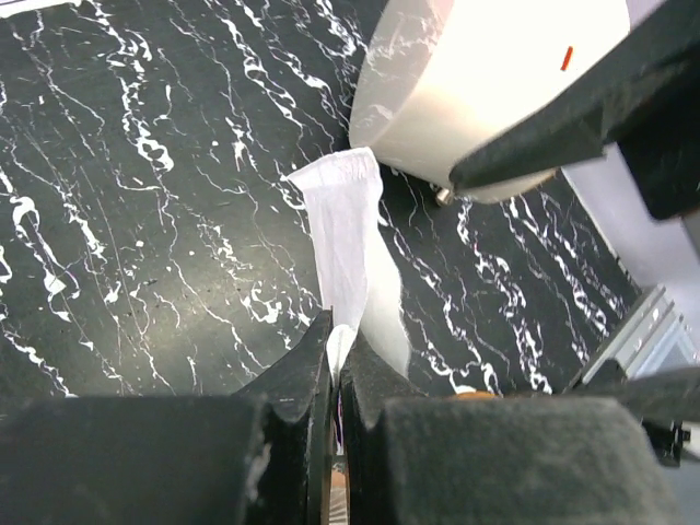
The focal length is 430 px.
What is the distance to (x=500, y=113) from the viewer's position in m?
0.363

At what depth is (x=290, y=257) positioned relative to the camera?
0.474 meters

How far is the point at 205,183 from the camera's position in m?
0.454

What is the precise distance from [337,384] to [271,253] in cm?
38.6

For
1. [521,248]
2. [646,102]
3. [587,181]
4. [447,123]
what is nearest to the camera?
[646,102]

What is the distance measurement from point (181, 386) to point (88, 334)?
0.095m

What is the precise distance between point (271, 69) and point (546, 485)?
0.556m

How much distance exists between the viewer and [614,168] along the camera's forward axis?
670 mm

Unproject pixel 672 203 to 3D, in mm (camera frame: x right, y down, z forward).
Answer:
(127, -24, 164)

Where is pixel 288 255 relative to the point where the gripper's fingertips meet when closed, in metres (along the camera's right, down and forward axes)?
(-0.057, -0.030, 0.324)

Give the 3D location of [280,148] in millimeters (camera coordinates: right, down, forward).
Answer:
(-71, -136, 497)

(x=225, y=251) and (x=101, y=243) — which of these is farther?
(x=225, y=251)

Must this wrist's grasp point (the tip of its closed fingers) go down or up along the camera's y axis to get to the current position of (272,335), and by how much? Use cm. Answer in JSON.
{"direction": "down", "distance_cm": 5.4}

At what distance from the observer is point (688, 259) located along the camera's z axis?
0.668m

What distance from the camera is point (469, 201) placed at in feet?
1.952

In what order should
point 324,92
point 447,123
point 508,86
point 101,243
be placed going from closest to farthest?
point 508,86, point 447,123, point 101,243, point 324,92

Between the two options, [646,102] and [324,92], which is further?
[324,92]

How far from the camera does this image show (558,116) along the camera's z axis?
143 millimetres

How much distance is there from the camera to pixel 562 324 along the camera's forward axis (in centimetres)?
61.8

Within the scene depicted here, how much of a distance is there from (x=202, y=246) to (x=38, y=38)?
0.847ft

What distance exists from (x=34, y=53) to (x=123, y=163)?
13.4cm

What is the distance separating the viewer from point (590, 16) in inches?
13.96

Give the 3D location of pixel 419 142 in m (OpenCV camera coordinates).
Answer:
(0.073, -0.116, 0.404)

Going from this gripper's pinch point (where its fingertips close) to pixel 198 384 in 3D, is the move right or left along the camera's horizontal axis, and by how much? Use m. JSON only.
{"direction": "left", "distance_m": 0.136}

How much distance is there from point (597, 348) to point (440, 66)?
20.22 inches

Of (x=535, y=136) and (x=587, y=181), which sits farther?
(x=587, y=181)

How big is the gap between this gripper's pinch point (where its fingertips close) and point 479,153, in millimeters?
80
